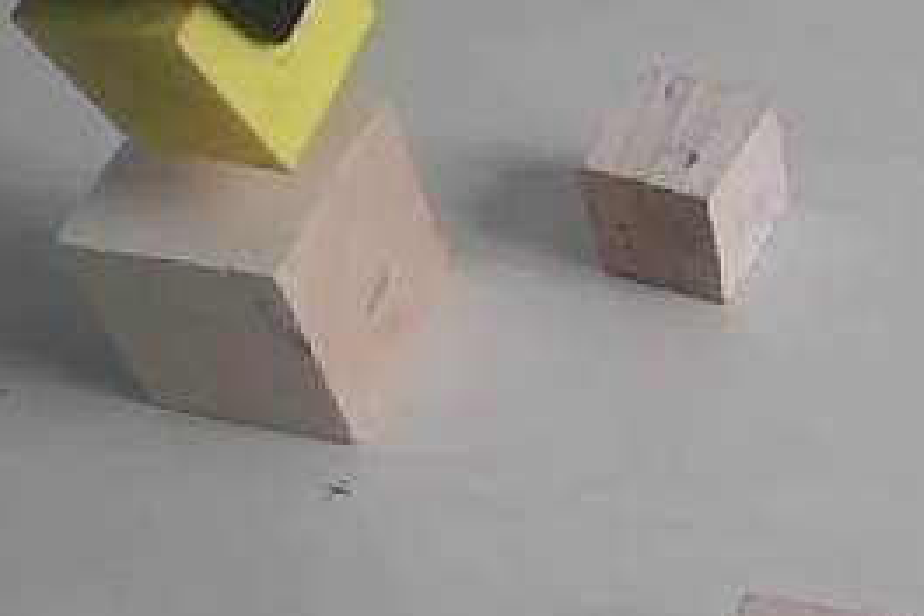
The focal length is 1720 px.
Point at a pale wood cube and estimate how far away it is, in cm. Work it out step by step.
Position in the image: (264, 299)
Edge pixels: (102, 322), (441, 250)
Size in pixels = √((441 - 102)² + (322 - 250)²) = 347 px
Physical size ≈ 11.2 cm
Depth = focal length × physical size / size in pixels = 1720 × 11.2 / 347 = 55.5 cm
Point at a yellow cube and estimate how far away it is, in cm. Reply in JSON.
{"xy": [187, 82], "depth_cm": 45.6}
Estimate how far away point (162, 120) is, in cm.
48.7
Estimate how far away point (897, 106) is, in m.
0.618
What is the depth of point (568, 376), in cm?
56.3
